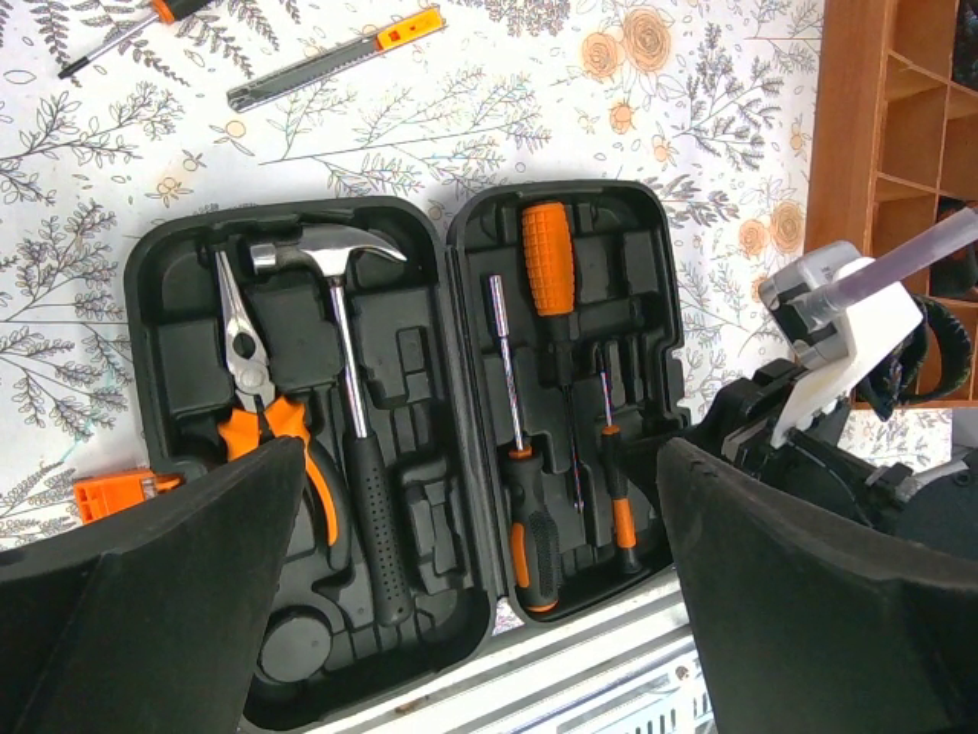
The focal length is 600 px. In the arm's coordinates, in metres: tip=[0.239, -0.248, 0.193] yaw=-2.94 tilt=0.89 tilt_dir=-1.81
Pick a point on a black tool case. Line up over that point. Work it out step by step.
Black tool case: pixel (425, 344)
Spot straight below the gripper: (331, 385)
Offset right in the picture ≈ 0.048 m
Offset up in the picture ≈ 0.019 m
Picture right, in the arm's axes = (cos(yaw), sin(yaw)) = (cos(-2.94), sin(-2.94)) = (-0.980, -0.200)
Picture up, in the arm's axes = (-sin(yaw), cos(yaw)) = (0.200, -0.980)
Move = offset right · picture right + offset up · picture up = 0.048 · (-0.980, -0.200) + 0.019 · (0.200, -0.980) = (-0.043, -0.028) m
Goal = tip + move = (0.239, -0.248) + (-0.043, -0.028) = (0.196, -0.276) m
Distance to move = √((-0.043)² + (-0.028)²) = 0.051 m
Lined up to begin with (within 0.02 m)? 0.051 ≥ 0.02, so no
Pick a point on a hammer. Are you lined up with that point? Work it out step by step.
Hammer: pixel (324, 248)
Spot straight below the gripper: (331, 385)
Offset right in the picture ≈ -0.003 m
Offset up in the picture ≈ 0.066 m
Picture right, in the arm's axes = (cos(yaw), sin(yaw)) = (cos(-2.94), sin(-2.94)) = (-0.980, -0.200)
Picture up, in the arm's axes = (-sin(yaw), cos(yaw)) = (0.200, -0.980)
Move = offset right · picture right + offset up · picture up = -0.003 · (-0.980, -0.200) + 0.066 · (0.200, -0.980) = (0.016, -0.064) m
Goal = tip + move = (0.239, -0.248) + (0.016, -0.064) = (0.255, -0.312) m
Distance to move = √(0.016² + (-0.064)²) = 0.066 m
Lined up (within 0.02 m)? 0.066 ≥ 0.02, so no
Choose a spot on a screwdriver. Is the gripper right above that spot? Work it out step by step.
Screwdriver: pixel (535, 549)
Spot straight below the gripper: (331, 385)
Offset right in the picture ≈ 0.109 m
Offset up in the picture ≈ -0.099 m
Picture right, in the arm's axes = (cos(yaw), sin(yaw)) = (cos(-2.94), sin(-2.94)) = (-0.980, -0.200)
Picture up, in the arm's axes = (-sin(yaw), cos(yaw)) = (0.200, -0.980)
Move = offset right · picture right + offset up · picture up = 0.109 · (-0.980, -0.200) + (-0.099) · (0.200, -0.980) = (-0.127, 0.075) m
Goal = tip + move = (0.239, -0.248) + (-0.127, 0.075) = (0.112, -0.173) m
Distance to move = √((-0.127)² + 0.075²) = 0.147 m
Lined up (within 0.02 m)? 0.147 ≥ 0.02, so no
